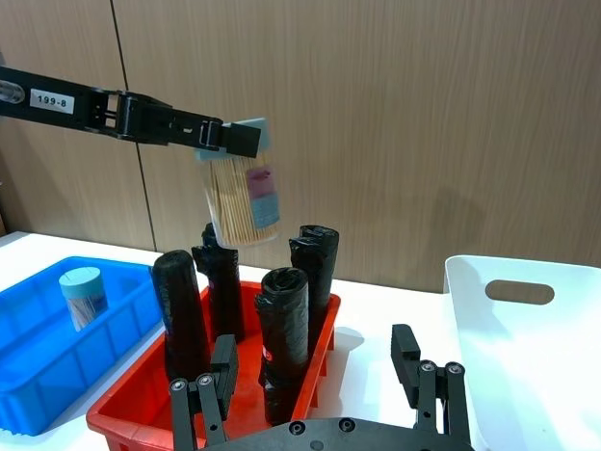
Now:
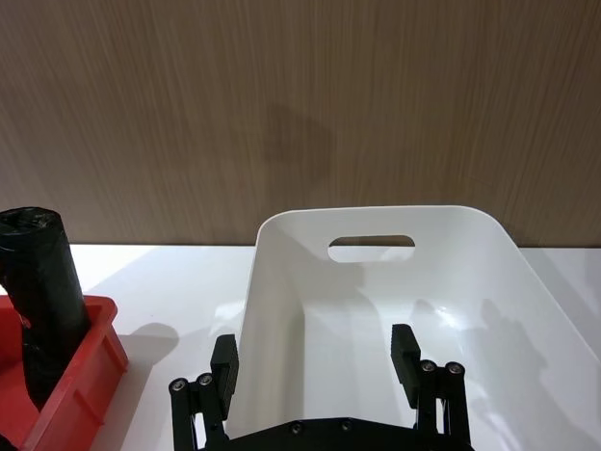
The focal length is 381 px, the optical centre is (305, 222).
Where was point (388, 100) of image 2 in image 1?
[534, 191]
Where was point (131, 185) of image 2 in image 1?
hidden
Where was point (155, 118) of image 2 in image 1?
[363, 188]
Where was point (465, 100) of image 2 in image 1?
[596, 195]
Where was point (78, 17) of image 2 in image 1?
[334, 125]
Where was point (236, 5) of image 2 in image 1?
[437, 124]
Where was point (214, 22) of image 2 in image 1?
[420, 133]
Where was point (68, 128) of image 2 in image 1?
[302, 189]
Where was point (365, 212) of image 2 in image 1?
[518, 263]
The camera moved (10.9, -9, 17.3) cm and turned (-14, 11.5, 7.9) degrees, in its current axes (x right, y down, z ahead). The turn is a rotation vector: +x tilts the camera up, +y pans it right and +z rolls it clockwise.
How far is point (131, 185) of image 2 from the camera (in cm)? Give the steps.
Same point in image 1: hidden, so can't triangulate
Depth by eye ≈ 44.1 cm
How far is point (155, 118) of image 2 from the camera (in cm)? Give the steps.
Same point in image 1: (363, 188)
Lens distortion: small
With the camera's turn undone = (363, 188) rotated by (14, -11.5, -7.9) degrees = (275, 88)
Shift in x = 275 - 155 = 120 px
Pixels from centre = 275 - 305 = -30 px
Depth = (focal length · move right - pixels from centre · move ahead) / shift = (381 · 10.9 - (-30) · 17.3) / 120 = (4152.9 - (-519)) / 120 = 4671.9 / 120 = 38.9 cm
